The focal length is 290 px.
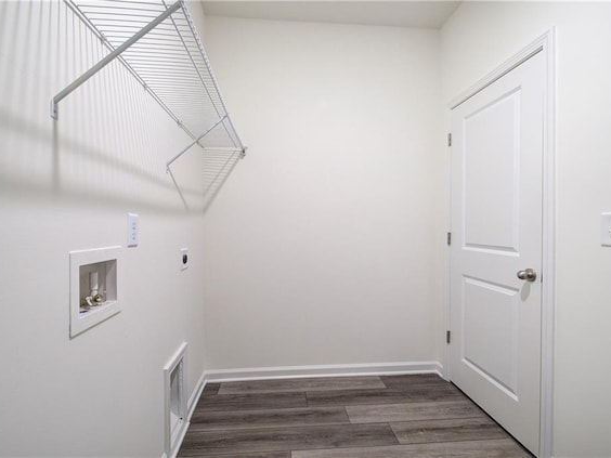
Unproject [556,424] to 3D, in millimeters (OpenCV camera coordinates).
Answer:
(1162, 910, 1367)

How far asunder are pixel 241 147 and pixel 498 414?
2.32 metres

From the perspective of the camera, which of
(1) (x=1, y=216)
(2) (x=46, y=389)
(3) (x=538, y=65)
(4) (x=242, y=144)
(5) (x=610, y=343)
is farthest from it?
(4) (x=242, y=144)

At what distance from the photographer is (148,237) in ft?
3.90

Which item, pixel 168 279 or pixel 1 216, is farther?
pixel 168 279

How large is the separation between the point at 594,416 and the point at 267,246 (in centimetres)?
186

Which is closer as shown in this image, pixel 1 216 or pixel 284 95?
pixel 1 216

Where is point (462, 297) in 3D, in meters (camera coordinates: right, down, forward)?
(1.08, 0.47, 2.02)

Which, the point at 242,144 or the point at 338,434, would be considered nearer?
the point at 338,434

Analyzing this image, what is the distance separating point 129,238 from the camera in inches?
39.6

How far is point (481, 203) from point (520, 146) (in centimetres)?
39

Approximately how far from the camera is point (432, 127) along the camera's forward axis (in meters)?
2.28

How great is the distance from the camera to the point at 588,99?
123cm

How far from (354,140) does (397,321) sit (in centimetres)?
144

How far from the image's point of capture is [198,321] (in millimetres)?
1953

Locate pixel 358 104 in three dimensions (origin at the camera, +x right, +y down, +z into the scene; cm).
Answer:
(40, -95, 220)

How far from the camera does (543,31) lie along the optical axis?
4.64 feet

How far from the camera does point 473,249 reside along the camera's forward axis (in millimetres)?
1895

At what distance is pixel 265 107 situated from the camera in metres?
2.13

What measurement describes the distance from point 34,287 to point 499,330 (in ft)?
6.81

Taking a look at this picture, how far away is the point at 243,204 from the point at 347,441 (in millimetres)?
1604

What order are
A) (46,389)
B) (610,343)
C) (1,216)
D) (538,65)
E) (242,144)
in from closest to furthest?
1. (1,216)
2. (46,389)
3. (610,343)
4. (538,65)
5. (242,144)

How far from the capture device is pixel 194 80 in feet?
3.60
